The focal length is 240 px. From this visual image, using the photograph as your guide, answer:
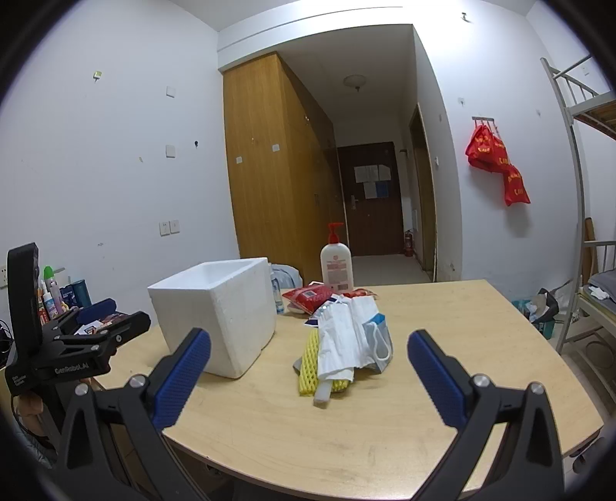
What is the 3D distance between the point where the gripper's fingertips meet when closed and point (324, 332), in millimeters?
231

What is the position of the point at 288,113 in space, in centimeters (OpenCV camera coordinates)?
(-17.7, -132.2, 178.7)

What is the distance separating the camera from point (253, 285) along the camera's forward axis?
0.405m

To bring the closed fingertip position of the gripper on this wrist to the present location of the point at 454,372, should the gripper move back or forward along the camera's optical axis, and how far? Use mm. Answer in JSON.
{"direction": "back", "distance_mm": 59}

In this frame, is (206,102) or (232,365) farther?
(206,102)

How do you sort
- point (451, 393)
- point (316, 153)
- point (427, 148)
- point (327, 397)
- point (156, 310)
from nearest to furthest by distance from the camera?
point (451, 393) → point (327, 397) → point (156, 310) → point (427, 148) → point (316, 153)

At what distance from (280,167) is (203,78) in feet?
3.828

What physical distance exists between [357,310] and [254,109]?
6.713 feet

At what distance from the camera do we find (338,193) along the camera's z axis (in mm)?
3771

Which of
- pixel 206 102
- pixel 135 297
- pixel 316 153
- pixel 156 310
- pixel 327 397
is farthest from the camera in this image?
pixel 316 153

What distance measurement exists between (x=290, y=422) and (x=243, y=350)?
0.498ft

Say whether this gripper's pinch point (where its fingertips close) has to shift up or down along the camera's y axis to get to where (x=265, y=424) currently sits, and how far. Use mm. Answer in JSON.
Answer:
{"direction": "down", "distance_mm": 169}

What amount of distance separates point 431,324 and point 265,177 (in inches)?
69.36

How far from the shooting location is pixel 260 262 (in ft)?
1.416

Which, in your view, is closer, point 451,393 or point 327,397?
point 451,393

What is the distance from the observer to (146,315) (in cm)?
16.8

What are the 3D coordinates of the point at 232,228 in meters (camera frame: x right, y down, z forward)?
(-0.674, -0.298, 2.001)

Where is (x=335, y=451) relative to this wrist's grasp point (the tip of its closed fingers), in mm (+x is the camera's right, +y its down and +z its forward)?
(28, 169, 65)

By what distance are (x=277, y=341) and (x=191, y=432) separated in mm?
257

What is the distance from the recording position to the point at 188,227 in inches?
58.94

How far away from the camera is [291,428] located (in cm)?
23.7

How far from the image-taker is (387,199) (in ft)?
12.984

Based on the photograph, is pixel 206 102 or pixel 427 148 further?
pixel 427 148

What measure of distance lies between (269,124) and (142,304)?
5.444 ft

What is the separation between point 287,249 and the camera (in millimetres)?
1957

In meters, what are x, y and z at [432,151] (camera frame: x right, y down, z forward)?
(1.183, -1.057, 1.840)

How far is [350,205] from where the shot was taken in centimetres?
418.3
